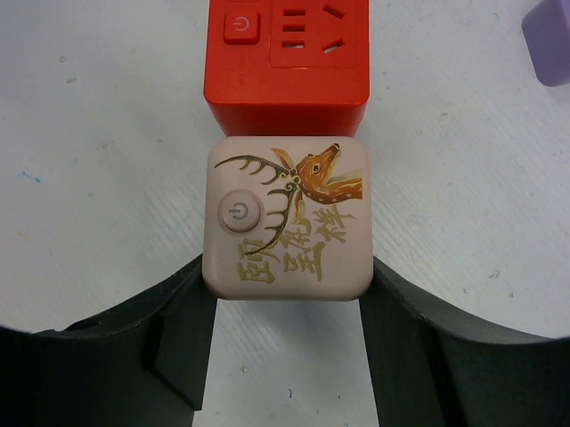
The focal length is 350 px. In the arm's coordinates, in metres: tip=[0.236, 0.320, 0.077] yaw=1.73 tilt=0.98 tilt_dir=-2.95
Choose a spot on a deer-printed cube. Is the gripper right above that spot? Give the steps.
Deer-printed cube: at (287, 222)
Spot straight below the gripper: (288, 261)
Gap right in the image ≈ 0.001 m
Gap up in the image ≈ 0.013 m
Image right, in the arm's axes = (cos(yaw), sin(yaw)) = (cos(1.73), sin(1.73)) = (-0.159, 0.987)
Image up, in the arm's axes = (-sin(yaw), cos(yaw)) = (-0.987, -0.159)
Move = gap right × image right + gap up × image up = 0.001 × (-0.159, 0.987) + 0.013 × (-0.987, -0.159) = (-0.013, -0.001) m
Target = tip + move = (0.236, 0.320) + (-0.013, -0.001) = (0.223, 0.319) m
Distance to move = √((-0.013)² + (-0.001)²) = 0.013 m
Lined up (within 0.02 m)? 0.013 < 0.02, so yes
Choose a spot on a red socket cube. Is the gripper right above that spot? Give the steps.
Red socket cube: at (285, 63)
Spot straight below the gripper: (288, 261)
Gap right in the image ≈ 0.001 m
Gap up in the image ≈ 0.070 m
Image right, in the arm's axes = (cos(yaw), sin(yaw)) = (cos(1.73), sin(1.73)) = (-0.159, 0.987)
Image up, in the arm's axes = (-sin(yaw), cos(yaw)) = (-0.987, -0.159)
Move = gap right × image right + gap up × image up = 0.001 × (-0.159, 0.987) + 0.070 × (-0.987, -0.159) = (-0.069, -0.010) m
Target = tip + move = (0.236, 0.320) + (-0.069, -0.010) = (0.167, 0.310) m
Distance to move = √((-0.069)² + (-0.010)²) = 0.070 m
Lined up (within 0.02 m)? 0.070 ≥ 0.02, so no
